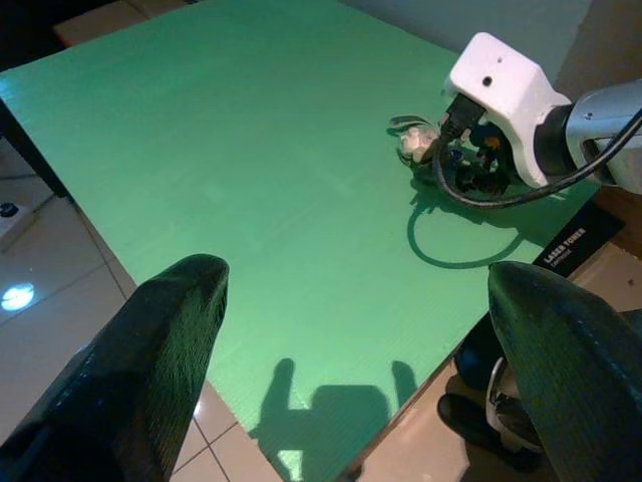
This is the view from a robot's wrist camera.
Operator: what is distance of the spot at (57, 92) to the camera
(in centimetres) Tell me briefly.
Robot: The camera is separated from the spot at (57, 92) by 47.8 cm.
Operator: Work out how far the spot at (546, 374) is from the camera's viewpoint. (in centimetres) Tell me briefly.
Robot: The z-distance from the camera to the spot at (546, 374) is 7.6 cm.
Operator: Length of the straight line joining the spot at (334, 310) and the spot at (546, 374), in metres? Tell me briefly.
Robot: Measured in 3D, the distance from the spot at (334, 310) to the spot at (546, 374) is 0.235 m.
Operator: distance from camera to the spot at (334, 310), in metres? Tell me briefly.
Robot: The spot at (334, 310) appears at a camera distance of 0.307 m.
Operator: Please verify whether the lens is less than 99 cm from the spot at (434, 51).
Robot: yes
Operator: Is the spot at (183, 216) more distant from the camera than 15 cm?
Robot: yes
